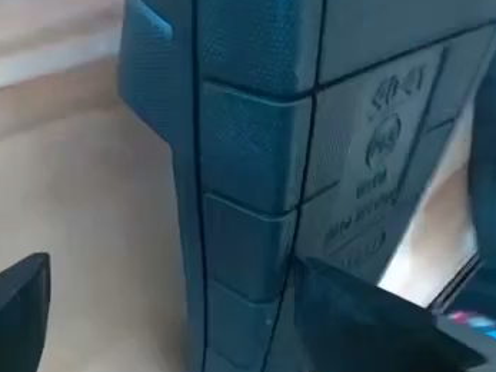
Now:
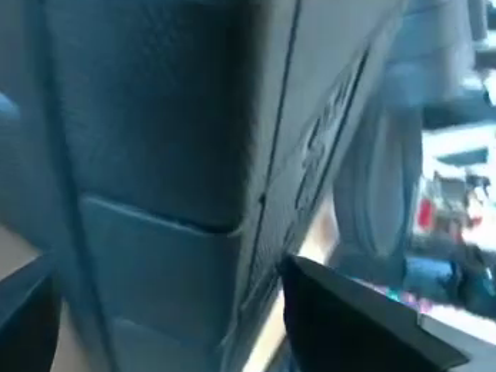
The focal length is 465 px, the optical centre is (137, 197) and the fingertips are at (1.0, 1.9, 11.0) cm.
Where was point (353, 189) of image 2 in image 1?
[494, 200]
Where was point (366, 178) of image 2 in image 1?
out of view
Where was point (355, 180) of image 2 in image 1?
[495, 191]
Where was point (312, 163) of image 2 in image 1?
[382, 128]
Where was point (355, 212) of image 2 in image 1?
[495, 224]
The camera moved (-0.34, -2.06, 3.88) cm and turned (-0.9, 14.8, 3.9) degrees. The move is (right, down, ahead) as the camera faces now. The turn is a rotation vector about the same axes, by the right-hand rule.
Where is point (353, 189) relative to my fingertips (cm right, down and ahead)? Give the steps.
Same point in image 1: (494, 200)
Lens distortion: too large to triangulate
Estimated depth: about 32.6 cm
Right of the camera = (x - centre x) * depth / focal length = (353 - 137) * 32.6 / 465 = 15.1 cm
Down from the camera = (y - centre y) * depth / focal length = (189 - 197) * 32.6 / 465 = -0.6 cm
From the fingertips = (right, down, depth) - fingertips = (15.1, -0.6, 32.6) - (1.0, 1.9, 11.0) = (14.1, -2.5, 21.6) cm
Between the fingers? no
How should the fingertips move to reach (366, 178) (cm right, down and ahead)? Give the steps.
Same point in image 1: out of view, so can't triangulate
Estimated depth: about 31.5 cm
Right of the camera = (x - centre x) * depth / focal length = (366 - 137) * 31.5 / 465 = 15.5 cm
Down from the camera = (y - centre y) * depth / focal length = (178 - 197) * 31.5 / 465 = -1.3 cm
From the fingertips = (right, down, depth) - fingertips = (15.5, -1.3, 31.5) - (1.0, 1.9, 11.0) = (14.5, -3.2, 20.5) cm
Between the fingers? no
